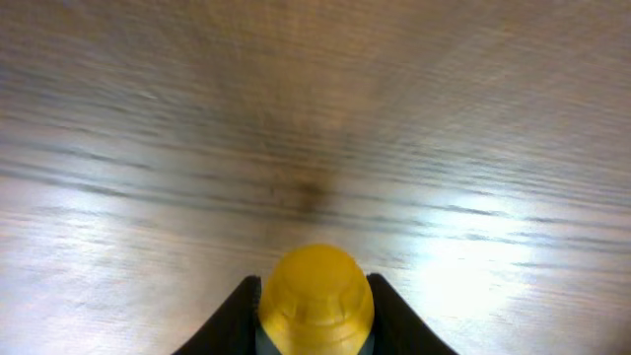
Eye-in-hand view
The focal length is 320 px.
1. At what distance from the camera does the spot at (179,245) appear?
Close to 11.2 centimetres.
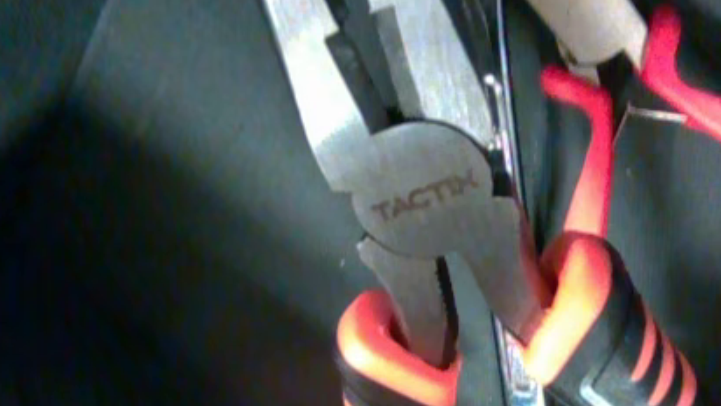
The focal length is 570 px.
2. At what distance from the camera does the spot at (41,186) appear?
Close to 14.7 centimetres.
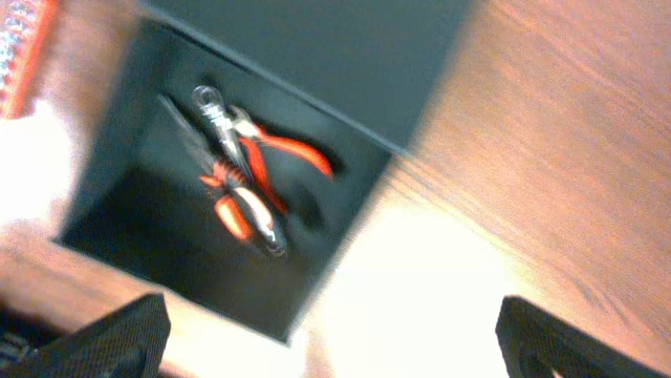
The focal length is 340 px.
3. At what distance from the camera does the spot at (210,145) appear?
Close to 31.3 centimetres.
